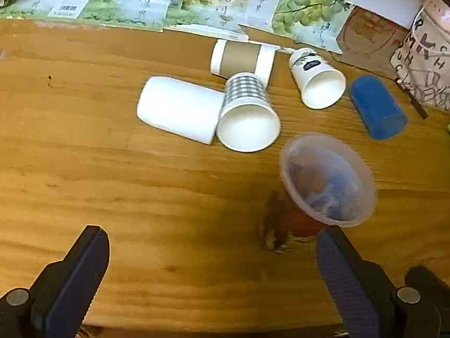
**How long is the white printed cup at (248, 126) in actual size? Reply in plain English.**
Roughly 9.3 cm at its longest.

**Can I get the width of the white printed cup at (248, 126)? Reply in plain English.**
Close to 6.5 cm.

